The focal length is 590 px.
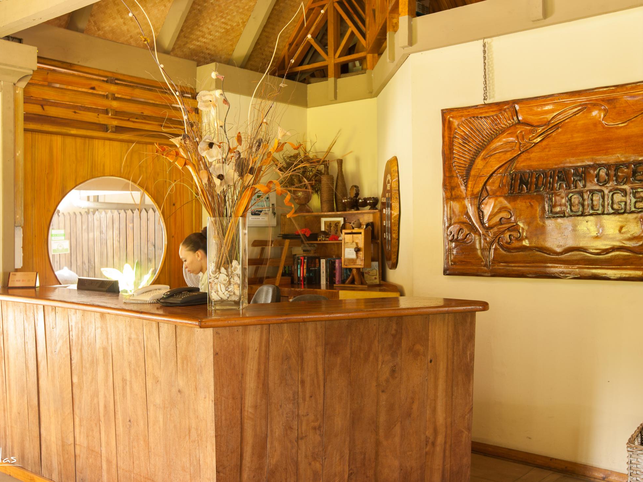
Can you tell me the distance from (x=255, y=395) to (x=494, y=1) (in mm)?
3064

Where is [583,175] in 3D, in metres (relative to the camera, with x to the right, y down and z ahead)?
(1.62, -0.40, 3.61)

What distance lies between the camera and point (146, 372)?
264 centimetres

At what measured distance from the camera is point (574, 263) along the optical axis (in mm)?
3667

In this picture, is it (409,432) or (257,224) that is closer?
(409,432)

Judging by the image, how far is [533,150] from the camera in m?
3.80

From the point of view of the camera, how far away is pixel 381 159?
5.55m

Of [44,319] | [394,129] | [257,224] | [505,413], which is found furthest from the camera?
[257,224]

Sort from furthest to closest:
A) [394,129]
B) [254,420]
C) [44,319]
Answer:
1. [394,129]
2. [44,319]
3. [254,420]

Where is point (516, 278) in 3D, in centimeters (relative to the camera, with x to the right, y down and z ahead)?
(131, 25, 394)

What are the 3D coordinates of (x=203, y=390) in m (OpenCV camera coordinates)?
(-0.46, 0.58, 2.34)

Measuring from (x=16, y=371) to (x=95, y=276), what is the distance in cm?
174

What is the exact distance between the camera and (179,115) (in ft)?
18.6

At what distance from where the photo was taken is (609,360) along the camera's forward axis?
3593 millimetres

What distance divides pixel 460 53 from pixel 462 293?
66.2 inches

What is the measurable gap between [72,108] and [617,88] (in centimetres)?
416

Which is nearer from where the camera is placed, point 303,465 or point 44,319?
point 303,465

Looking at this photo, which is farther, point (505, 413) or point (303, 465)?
point (505, 413)

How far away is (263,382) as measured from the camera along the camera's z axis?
2368 millimetres

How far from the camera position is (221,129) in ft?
18.0

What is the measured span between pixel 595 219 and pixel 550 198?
30 centimetres

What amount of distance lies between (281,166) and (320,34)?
163 centimetres

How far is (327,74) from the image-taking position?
6.35 m
